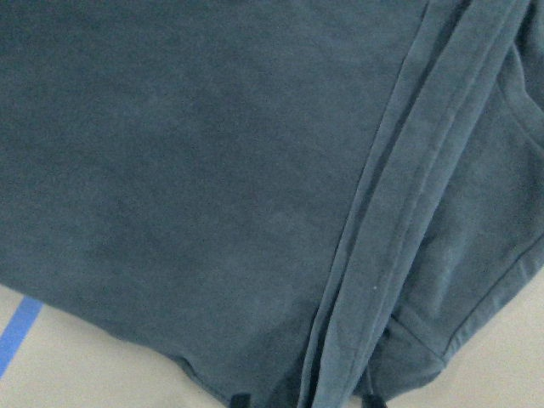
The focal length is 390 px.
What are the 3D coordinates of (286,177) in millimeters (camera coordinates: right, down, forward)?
(6, -13, 197)

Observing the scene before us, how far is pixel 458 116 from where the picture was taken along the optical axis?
0.202 m

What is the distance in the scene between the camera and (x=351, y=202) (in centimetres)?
20.0

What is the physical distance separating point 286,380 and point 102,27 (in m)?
0.190

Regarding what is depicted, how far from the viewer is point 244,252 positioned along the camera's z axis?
0.188 m

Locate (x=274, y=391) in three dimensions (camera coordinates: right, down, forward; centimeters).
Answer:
(0.1, 9.0, 18.8)

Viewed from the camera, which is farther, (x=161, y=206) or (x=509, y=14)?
(x=509, y=14)

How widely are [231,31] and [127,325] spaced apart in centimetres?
15.0

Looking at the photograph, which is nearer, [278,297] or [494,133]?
[278,297]

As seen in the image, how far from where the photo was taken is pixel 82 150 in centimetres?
18.1

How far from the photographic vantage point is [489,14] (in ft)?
0.686

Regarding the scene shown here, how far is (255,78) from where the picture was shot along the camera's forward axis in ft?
0.646

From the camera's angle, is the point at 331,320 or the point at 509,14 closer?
the point at 331,320

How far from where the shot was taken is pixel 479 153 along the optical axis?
8.38 inches

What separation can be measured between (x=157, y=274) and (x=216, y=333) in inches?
1.53

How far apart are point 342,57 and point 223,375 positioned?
17.0 cm

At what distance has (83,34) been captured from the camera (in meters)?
0.185

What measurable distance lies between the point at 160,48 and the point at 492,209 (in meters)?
0.191

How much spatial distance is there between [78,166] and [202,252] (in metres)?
0.069

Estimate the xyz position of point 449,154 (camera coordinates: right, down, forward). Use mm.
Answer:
(90, -25, 201)

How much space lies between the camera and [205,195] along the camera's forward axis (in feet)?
0.620
